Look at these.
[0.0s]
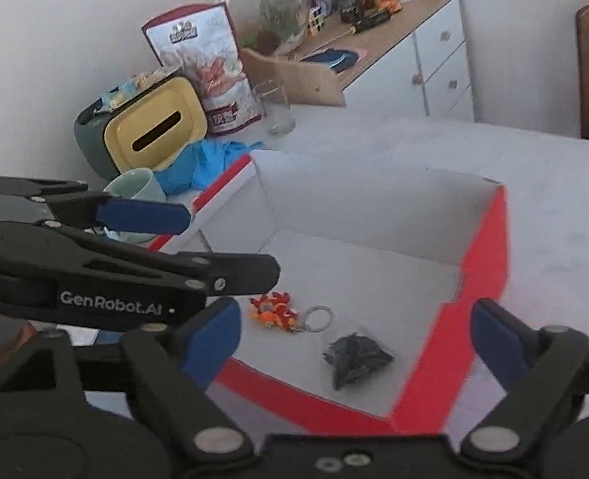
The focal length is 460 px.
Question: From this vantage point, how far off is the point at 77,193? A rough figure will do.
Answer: 0.23 metres

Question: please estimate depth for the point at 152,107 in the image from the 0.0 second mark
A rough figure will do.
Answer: 0.69 metres

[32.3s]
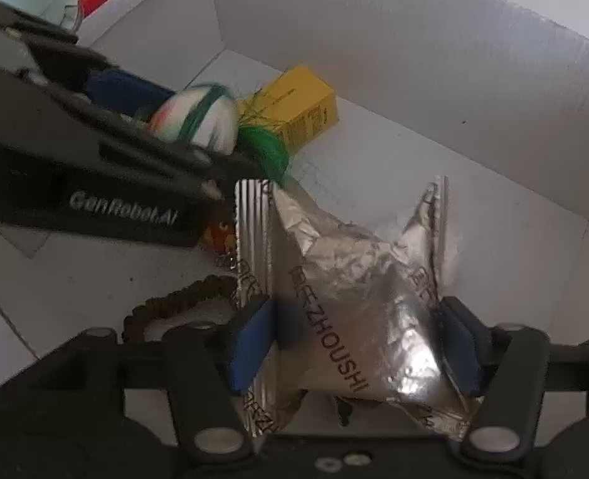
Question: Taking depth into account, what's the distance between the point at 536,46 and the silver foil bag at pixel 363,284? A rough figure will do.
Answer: 0.14 metres

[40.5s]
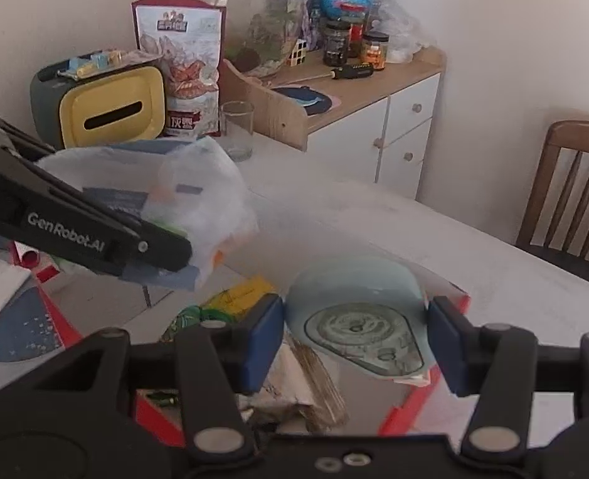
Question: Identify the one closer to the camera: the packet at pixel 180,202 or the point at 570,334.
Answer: the packet at pixel 180,202

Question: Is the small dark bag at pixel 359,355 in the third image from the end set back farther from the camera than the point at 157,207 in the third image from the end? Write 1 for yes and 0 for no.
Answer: 1

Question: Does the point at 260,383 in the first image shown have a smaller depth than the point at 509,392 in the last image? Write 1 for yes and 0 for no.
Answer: 0

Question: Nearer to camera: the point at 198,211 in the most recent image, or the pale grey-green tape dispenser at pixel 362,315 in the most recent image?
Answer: the pale grey-green tape dispenser at pixel 362,315 in the most recent image

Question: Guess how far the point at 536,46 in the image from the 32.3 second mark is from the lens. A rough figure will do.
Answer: 0.17 metres

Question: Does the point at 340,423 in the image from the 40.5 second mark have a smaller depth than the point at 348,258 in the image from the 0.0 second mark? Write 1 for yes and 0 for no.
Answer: 1

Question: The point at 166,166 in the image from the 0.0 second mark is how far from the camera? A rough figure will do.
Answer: 0.74 metres

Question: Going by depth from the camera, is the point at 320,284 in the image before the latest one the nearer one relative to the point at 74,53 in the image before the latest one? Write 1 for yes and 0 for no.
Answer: 1

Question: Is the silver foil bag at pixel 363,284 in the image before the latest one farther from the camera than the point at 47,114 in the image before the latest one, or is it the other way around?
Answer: the silver foil bag at pixel 363,284 in the image before the latest one

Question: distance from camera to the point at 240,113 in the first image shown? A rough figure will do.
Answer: 0.79 metres

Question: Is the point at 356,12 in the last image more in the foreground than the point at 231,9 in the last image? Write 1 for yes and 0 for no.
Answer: 0

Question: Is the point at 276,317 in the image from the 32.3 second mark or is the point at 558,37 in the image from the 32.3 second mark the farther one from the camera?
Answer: the point at 558,37 in the image from the 32.3 second mark

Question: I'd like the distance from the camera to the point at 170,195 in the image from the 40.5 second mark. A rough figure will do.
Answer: 0.23 metres

